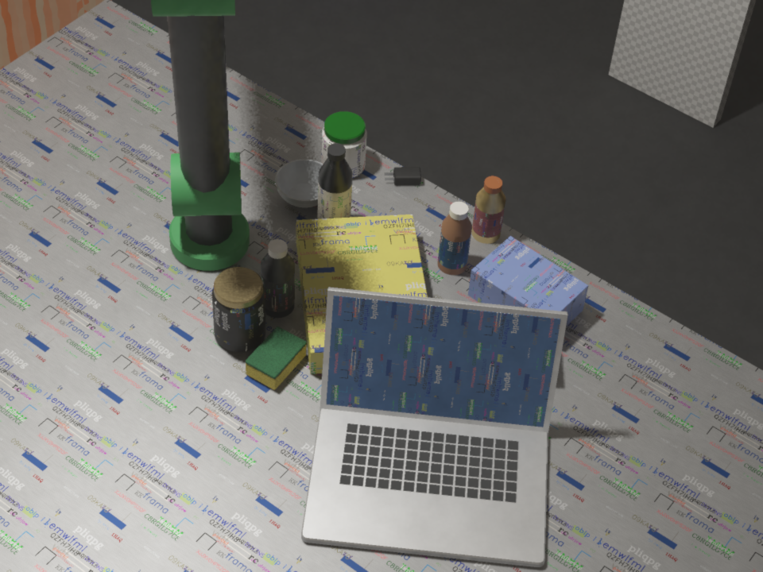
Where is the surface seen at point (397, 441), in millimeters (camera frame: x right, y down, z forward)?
(25, 237, 2266)

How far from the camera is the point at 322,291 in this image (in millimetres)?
2402

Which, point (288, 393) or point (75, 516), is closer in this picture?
point (75, 516)

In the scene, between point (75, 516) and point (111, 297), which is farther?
point (111, 297)

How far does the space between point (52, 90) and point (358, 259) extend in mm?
728

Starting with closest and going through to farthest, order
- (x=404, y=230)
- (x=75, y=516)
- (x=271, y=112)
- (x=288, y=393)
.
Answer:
(x=75, y=516) → (x=288, y=393) → (x=404, y=230) → (x=271, y=112)

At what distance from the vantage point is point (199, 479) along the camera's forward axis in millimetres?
2219

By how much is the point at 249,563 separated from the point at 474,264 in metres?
0.685

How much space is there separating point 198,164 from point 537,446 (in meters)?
0.683

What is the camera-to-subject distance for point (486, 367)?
7.342 ft

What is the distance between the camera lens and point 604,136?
147.67 inches

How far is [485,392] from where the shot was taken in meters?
2.261

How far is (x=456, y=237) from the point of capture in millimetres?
2443

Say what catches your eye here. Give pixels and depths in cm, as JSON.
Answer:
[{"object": "charger", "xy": [405, 175], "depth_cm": 263.4}]

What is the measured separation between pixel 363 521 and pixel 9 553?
1.667ft

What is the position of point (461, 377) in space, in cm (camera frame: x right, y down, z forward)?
(12.1, 13.9, 225.1)

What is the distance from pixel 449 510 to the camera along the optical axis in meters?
2.190

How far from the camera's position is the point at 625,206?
358.8 cm
